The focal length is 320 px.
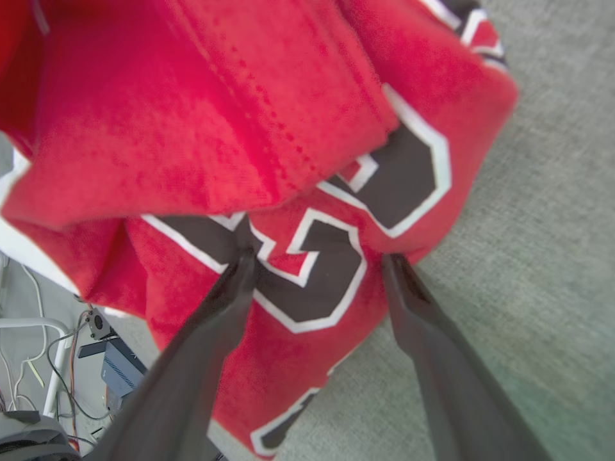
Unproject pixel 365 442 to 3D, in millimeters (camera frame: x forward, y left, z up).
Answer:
(100, -18, -68)

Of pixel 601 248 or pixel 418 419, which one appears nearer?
pixel 601 248

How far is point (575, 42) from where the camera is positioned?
0.058 m

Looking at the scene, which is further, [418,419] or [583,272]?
[418,419]

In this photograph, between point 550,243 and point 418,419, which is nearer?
point 550,243

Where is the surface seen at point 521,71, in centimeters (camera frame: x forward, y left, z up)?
(6.3, -4.3, 3.2)

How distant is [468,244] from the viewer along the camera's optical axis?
7.3 cm

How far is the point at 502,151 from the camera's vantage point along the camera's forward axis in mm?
66

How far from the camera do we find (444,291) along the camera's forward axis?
78mm

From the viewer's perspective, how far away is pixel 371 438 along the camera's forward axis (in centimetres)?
9.8

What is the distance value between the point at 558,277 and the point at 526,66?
0.145 feet

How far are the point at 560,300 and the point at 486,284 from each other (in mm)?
15

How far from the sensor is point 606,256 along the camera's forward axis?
0.061 m

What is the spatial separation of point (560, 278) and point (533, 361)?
0.021m

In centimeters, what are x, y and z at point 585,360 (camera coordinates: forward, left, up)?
(6.6, -6.0, -2.8)

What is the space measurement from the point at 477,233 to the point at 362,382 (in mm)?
59

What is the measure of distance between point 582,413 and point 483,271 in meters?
0.039

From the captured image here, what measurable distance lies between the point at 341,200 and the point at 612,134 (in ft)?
0.186

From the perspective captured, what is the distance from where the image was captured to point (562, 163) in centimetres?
6.2

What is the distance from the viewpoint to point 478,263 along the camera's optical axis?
7.3 centimetres

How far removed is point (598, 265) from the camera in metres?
0.062
